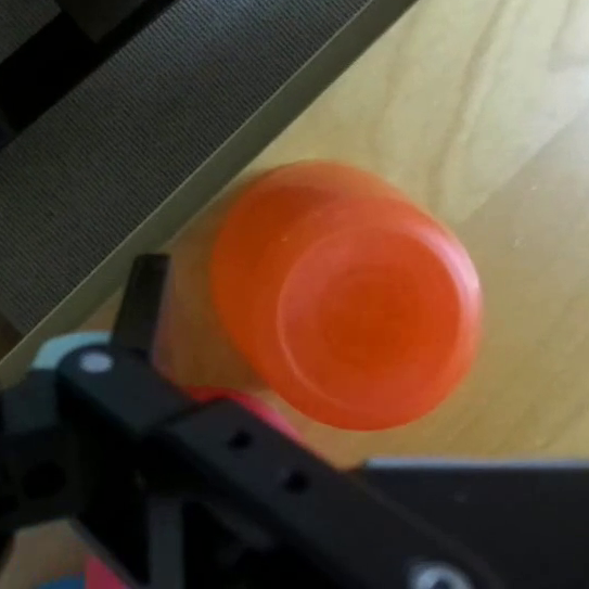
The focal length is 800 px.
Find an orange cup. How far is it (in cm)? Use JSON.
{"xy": [341, 270], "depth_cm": 18.1}
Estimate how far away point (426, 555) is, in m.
0.07
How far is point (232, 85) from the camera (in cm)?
102.0
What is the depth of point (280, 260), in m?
0.18
